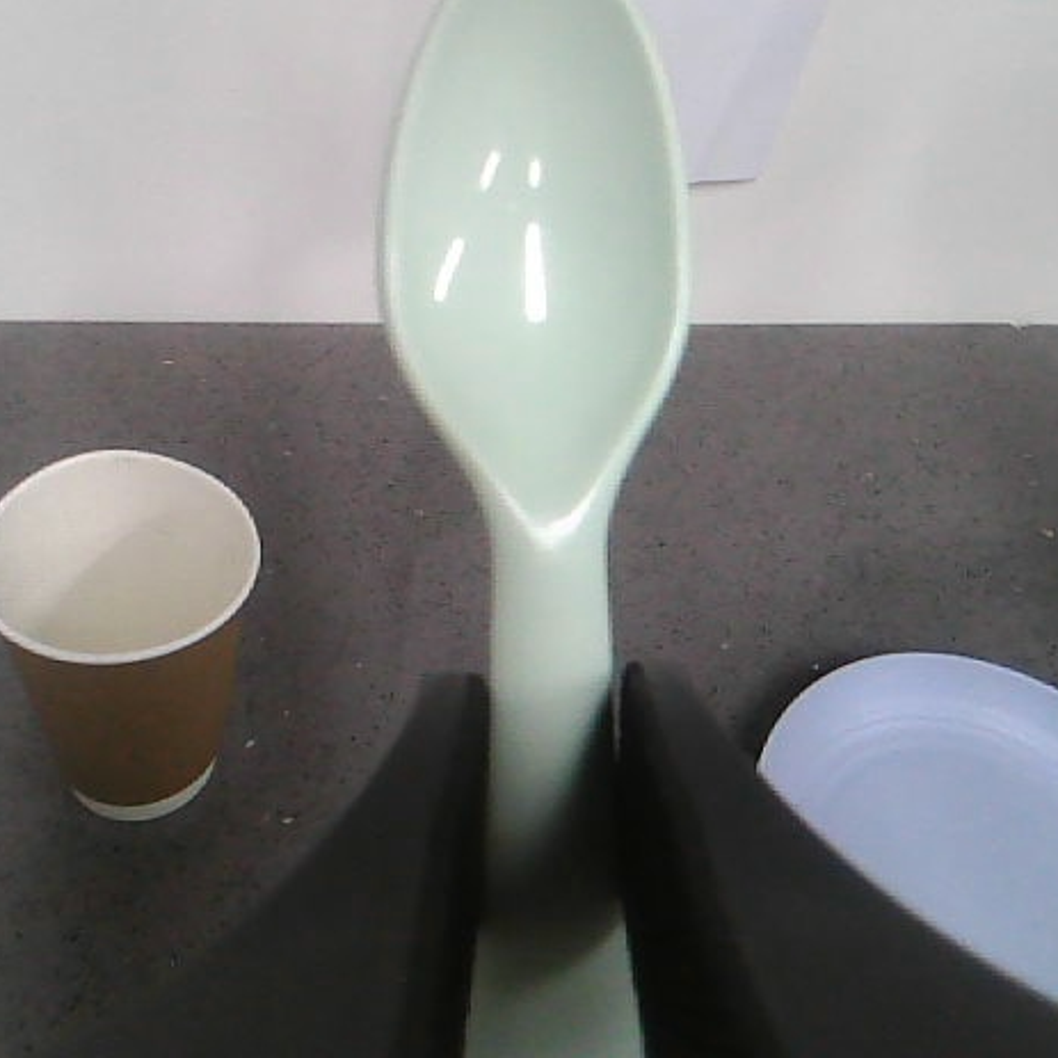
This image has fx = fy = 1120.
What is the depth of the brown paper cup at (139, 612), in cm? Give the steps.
Actual size ≈ 13.0 cm
Endpoints: (64, 461), (214, 761)
Apparent size = sqrt((214 - 64)^2 + (761 - 461)^2) = 335 px
Distance = focal length * actual size / apparent size = 1120 * 13.0 / 335 = 43.5 cm
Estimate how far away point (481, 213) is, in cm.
13.7
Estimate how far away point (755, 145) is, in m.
0.65
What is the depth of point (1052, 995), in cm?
45.6
